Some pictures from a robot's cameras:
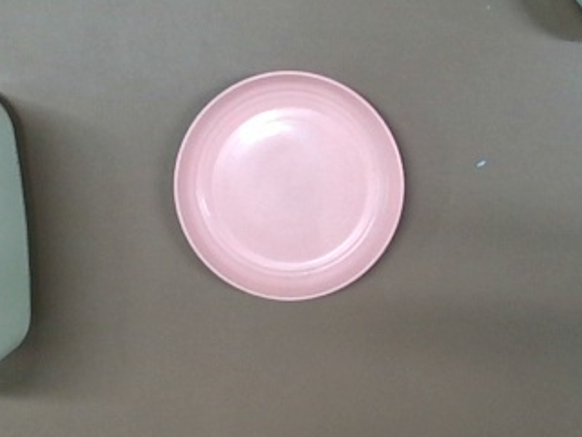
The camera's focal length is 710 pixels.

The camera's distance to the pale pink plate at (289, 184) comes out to 63cm.
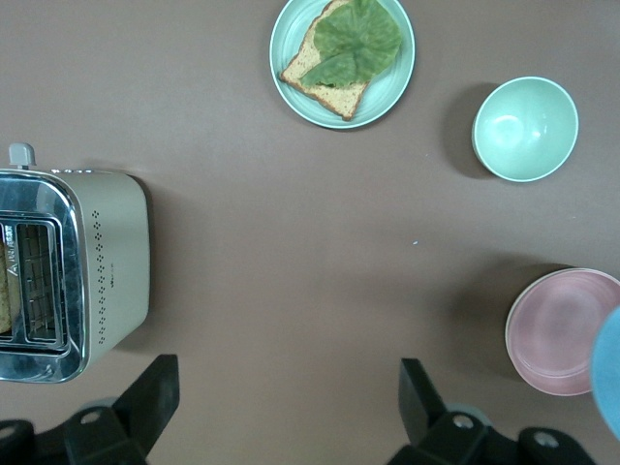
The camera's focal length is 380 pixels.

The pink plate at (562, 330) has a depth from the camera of 57cm.
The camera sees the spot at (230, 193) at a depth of 57cm.
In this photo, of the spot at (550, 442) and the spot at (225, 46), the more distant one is the spot at (225, 46).
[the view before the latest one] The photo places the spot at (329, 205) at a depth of 63cm.
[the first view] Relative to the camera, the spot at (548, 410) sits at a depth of 65cm.
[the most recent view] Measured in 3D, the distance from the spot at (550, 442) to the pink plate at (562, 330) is 58cm.
